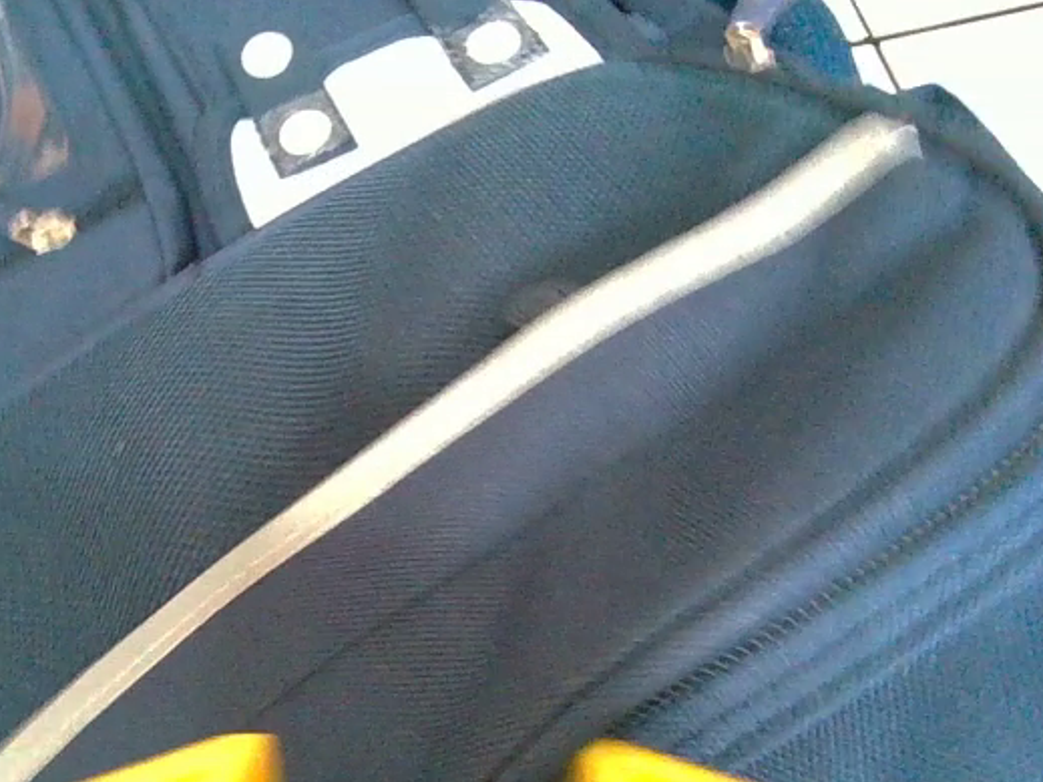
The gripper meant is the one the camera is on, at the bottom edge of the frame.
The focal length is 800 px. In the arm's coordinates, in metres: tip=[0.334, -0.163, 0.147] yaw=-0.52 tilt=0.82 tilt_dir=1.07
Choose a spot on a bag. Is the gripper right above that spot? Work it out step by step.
Bag: pixel (710, 505)
Where the gripper would land: (422, 774)
Offset right in the image ≈ 0.034 m
Offset up in the image ≈ 0.030 m
Image right, in the arm's axes = (cos(yaw), sin(yaw)) = (cos(-0.52), sin(-0.52)) = (0.868, -0.497)
Image up, in the arm's axes = (-sin(yaw), cos(yaw)) = (0.497, 0.868)
Move = offset right · image right + offset up · image up = 0.034 · (0.868, -0.497) + 0.030 · (0.497, 0.868) = (0.044, 0.009) m
Target = tip + move = (0.334, -0.163) + (0.044, 0.009) = (0.378, -0.154) m
Length of the move = √(0.044² + 0.009²) = 0.045 m
Lined up (within 0.02 m)? 0.045 ≥ 0.02, so no
